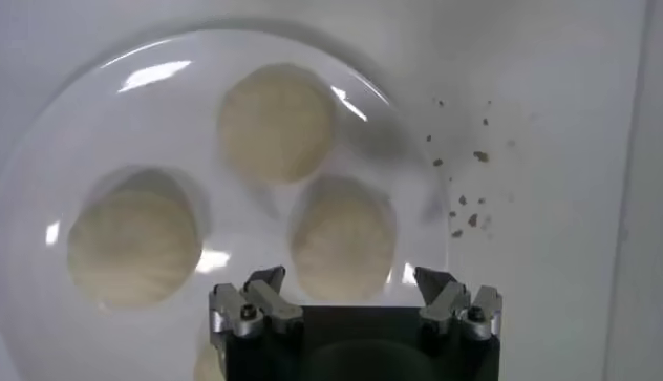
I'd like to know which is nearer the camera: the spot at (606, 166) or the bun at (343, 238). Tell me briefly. The bun at (343, 238), I think.
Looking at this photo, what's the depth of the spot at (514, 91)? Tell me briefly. Roughly 0.313 meters from the viewpoint.
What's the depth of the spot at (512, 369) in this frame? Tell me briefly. About 0.330 meters.
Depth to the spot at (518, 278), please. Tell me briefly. Its depth is about 0.325 meters.
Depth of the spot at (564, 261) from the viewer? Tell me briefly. That's 0.332 meters.
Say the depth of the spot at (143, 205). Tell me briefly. Somewhere near 0.240 meters.
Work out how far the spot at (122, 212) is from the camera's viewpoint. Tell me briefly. That's 0.231 meters.
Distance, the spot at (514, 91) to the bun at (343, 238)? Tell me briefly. The distance is about 0.205 meters.
